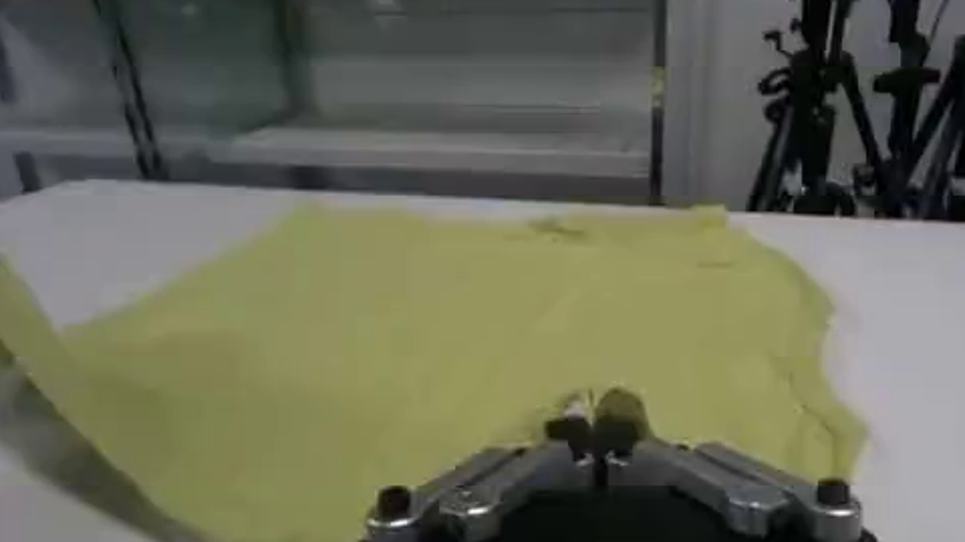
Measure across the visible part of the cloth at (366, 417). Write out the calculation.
Real span ≈ 41.1 cm
Opposite edges: (111, 462), (823, 337)
Span in pixels = √((823 - 111)² + (462 - 337)²) = 723 px
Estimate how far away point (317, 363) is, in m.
0.42
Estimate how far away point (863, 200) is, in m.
1.17
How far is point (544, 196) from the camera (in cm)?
152.0
